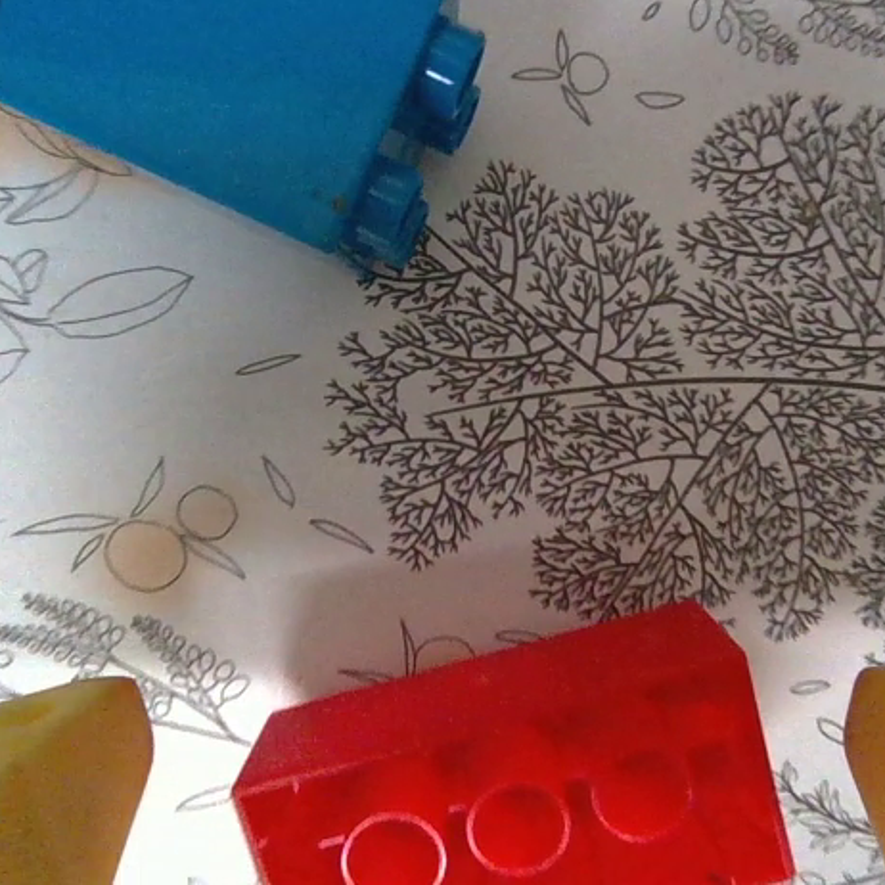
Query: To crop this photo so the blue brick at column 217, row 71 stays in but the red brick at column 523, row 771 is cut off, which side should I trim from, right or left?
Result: Right
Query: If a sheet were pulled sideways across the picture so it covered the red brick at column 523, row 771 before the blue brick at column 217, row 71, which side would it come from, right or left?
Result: Right
